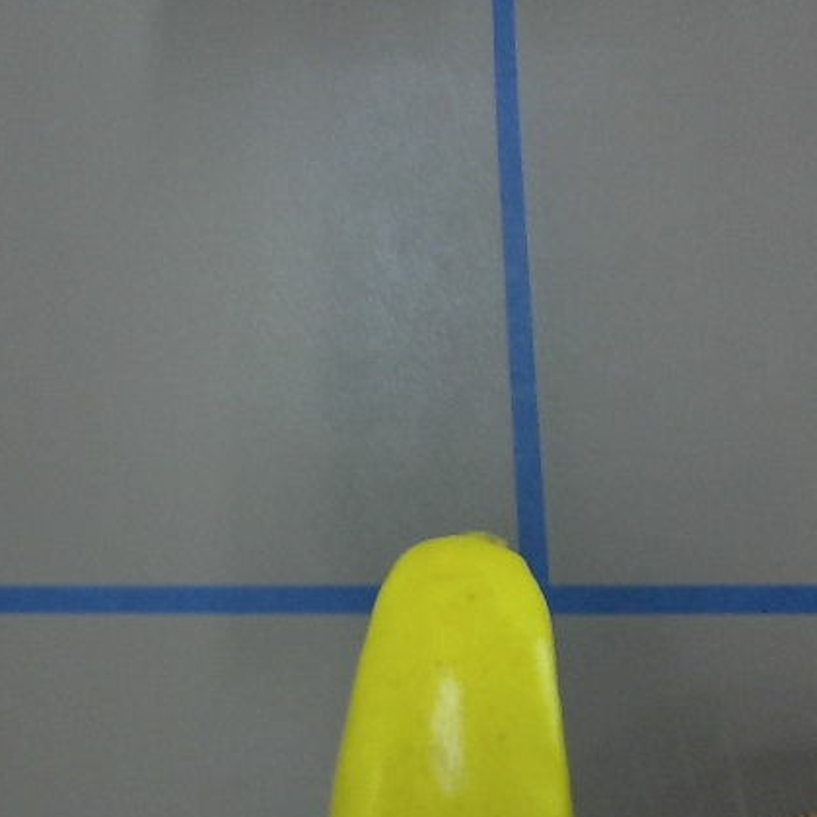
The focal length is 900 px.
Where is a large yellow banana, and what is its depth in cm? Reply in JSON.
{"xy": [450, 802], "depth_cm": 13.8}
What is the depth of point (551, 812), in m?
0.138
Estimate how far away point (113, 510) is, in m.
0.343
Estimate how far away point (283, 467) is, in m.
0.345
